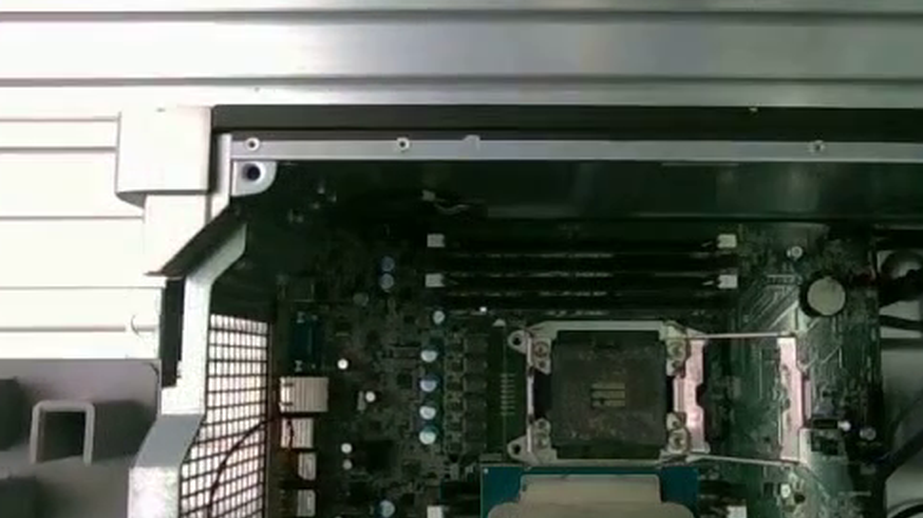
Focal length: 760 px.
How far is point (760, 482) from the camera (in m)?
0.386
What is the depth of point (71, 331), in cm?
41.2
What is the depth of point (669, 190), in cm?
32.9
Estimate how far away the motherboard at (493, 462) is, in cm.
38.5
